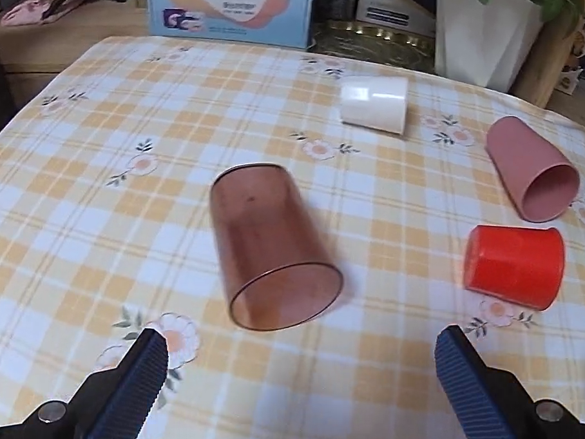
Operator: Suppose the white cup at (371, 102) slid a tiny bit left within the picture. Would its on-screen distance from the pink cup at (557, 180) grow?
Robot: Yes.
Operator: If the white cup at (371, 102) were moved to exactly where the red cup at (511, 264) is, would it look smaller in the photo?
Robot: No.
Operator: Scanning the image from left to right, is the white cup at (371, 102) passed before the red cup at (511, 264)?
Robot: Yes.
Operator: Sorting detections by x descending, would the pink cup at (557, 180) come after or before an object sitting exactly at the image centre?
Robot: Before.
